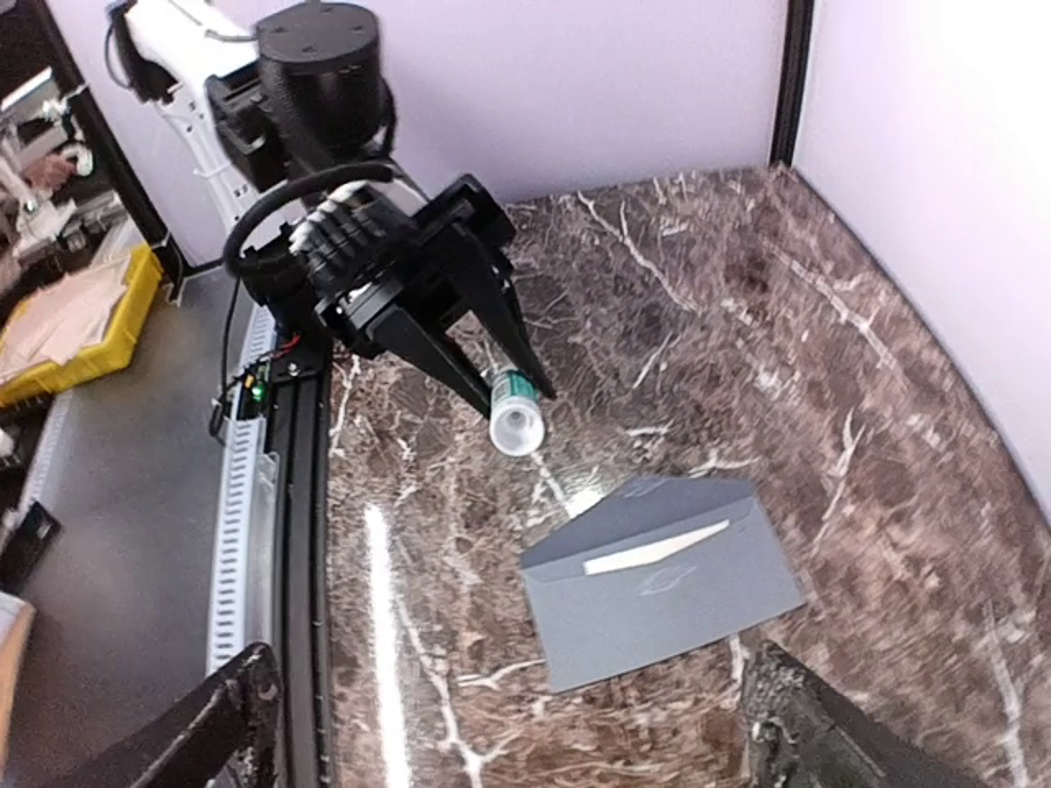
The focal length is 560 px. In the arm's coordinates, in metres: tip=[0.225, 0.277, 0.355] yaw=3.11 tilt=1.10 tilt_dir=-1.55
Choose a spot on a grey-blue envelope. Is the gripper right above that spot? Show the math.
Grey-blue envelope: pixel (665, 583)
Spot straight below the gripper: (563, 742)
Gap right in the image ~ 0.089 m
Gap up in the image ~ 0.125 m
Image right, in the arm's axes = (cos(yaw), sin(yaw)) = (cos(3.11), sin(3.11)) = (-1.000, 0.032)
Image up, in the arm's axes = (-sin(yaw), cos(yaw)) = (-0.032, -1.000)
Move = gap right * image right + gap up * image up = 0.089 * (-1.000, 0.032) + 0.125 * (-0.032, -1.000) = (-0.093, -0.122) m
Target = tip + move = (0.225, 0.277) + (-0.093, -0.122) = (0.132, 0.155) m
Length of the move = sqrt((-0.093)**2 + (-0.122)**2) = 0.153 m
Lined up (within 0.02 m)? 0.153 >= 0.02, so no
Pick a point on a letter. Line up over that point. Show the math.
Letter: pixel (657, 549)
Spot straight below the gripper: (563, 742)
Gap right in the image ~ 0.085 m
Gap up in the image ~ 0.157 m
Image right, in the arm's axes = (cos(yaw), sin(yaw)) = (cos(3.11), sin(3.11)) = (-1.000, 0.032)
Image up, in the arm's axes = (-sin(yaw), cos(yaw)) = (-0.032, -1.000)
Move = gap right * image right + gap up * image up = 0.085 * (-1.000, 0.032) + 0.157 * (-0.032, -1.000) = (-0.090, -0.154) m
Target = tip + move = (0.225, 0.277) + (-0.090, -0.154) = (0.135, 0.123) m
Length of the move = sqrt((-0.090)**2 + (-0.154)**2) = 0.178 m
Lined up already (within 0.02 m)? 0.178 >= 0.02, so no
